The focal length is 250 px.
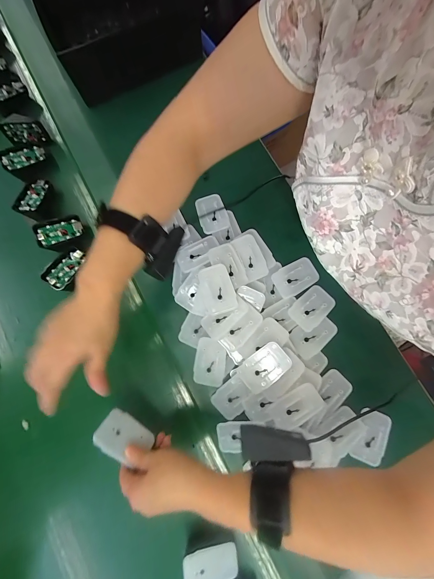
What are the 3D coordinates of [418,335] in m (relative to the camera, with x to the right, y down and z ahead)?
(0.169, 0.038, 0.210)

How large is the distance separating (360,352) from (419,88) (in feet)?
1.115

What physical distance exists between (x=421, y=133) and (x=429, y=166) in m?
0.026

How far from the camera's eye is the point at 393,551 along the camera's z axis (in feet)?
0.617

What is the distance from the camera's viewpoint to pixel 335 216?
247 millimetres

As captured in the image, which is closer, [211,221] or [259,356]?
[259,356]

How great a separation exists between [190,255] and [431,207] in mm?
289

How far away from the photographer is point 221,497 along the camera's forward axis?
0.769 feet

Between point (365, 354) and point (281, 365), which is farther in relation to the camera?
point (365, 354)

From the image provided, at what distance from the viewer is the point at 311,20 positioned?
0.174 meters

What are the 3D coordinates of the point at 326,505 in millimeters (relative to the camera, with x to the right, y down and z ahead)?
(94, 185, 215)

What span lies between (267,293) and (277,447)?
205 millimetres

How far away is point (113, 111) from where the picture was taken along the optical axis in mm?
471

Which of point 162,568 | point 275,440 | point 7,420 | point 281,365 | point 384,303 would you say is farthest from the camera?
point 162,568

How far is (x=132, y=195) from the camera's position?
0.894ft

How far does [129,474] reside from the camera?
29.1cm

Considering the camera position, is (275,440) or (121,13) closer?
(275,440)

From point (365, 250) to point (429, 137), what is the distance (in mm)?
102

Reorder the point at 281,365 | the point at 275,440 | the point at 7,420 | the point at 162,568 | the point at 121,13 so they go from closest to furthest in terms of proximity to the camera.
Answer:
the point at 275,440 → the point at 281,365 → the point at 121,13 → the point at 7,420 → the point at 162,568

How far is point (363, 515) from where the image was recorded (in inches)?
7.93

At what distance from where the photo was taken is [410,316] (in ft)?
0.696

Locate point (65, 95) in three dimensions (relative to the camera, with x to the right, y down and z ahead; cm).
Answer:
(-29.2, -37.4, 48.3)

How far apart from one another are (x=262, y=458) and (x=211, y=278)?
225mm
